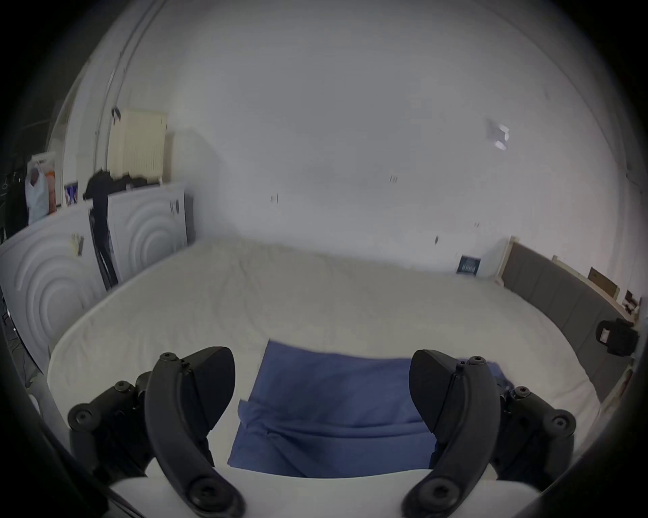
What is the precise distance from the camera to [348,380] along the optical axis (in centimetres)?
36.1

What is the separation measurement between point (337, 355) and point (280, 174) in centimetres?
95.1

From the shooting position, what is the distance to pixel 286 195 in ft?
3.39

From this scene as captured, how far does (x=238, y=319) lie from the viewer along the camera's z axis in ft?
1.59

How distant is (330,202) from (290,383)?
2.944 ft

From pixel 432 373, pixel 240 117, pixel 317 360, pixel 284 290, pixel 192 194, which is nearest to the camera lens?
pixel 432 373

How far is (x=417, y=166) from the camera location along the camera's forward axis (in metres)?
0.90

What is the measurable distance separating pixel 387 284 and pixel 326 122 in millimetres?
883

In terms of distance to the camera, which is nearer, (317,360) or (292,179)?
(317,360)

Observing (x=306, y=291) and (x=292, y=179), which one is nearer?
(x=306, y=291)

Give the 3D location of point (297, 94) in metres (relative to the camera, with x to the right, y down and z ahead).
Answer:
(-0.149, -0.920, 0.802)

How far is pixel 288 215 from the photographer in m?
1.07

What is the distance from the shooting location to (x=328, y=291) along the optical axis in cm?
69.3

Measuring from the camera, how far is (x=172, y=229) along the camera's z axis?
0.92 metres

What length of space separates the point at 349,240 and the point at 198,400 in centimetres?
106.8

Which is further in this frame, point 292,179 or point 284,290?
point 292,179

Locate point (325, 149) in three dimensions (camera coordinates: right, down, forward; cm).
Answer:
(0.5, -58.9, 92.1)

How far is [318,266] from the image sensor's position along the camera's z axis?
0.88 metres

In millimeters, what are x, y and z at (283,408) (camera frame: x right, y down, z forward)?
(-76, 279, 285)

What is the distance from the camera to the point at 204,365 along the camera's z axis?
0.211 feet

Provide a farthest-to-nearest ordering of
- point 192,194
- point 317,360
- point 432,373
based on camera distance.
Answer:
point 192,194
point 317,360
point 432,373

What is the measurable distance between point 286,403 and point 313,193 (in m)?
0.96

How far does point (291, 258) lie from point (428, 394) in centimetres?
88.4
